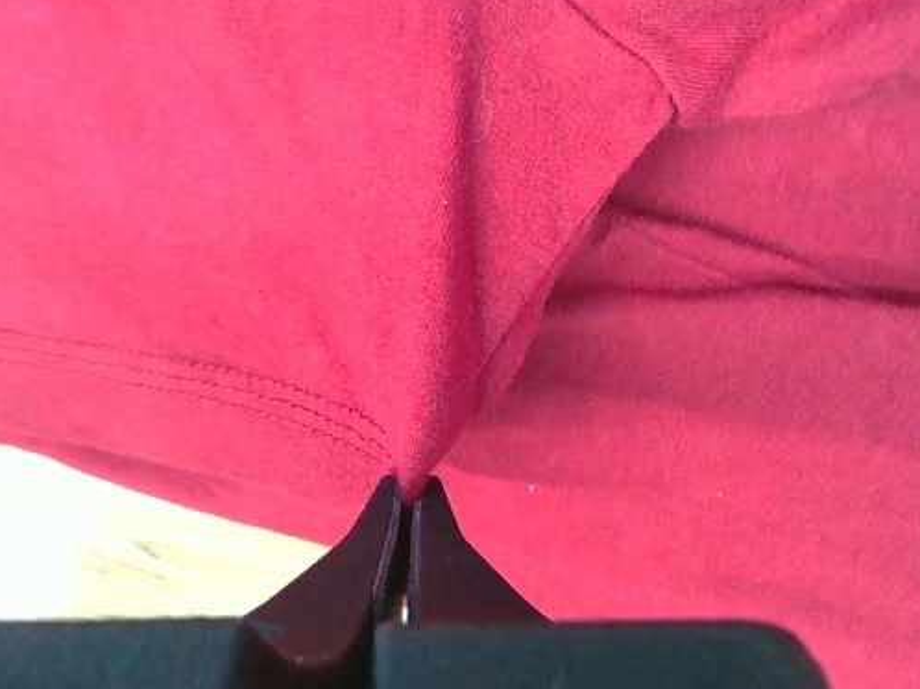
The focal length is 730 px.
Counting only the direction the gripper points, the red cloth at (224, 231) is ahead of the jaw tips by 0.044 metres.
The lateral offset of the red cloth from the gripper fingertips is 0.039 metres to the left.
